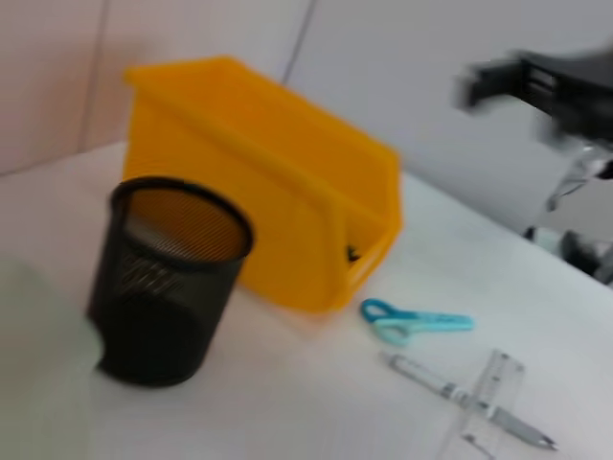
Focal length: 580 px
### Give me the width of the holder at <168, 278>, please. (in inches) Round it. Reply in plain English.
To grasp the holder at <168, 278>, the gripper must open about 3 inches.

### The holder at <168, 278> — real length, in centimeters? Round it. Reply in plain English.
The physical length of the holder at <168, 278> comes to roughly 12 centimeters.

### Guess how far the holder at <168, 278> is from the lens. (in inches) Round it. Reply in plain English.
The camera is separated from the holder at <168, 278> by 12 inches.

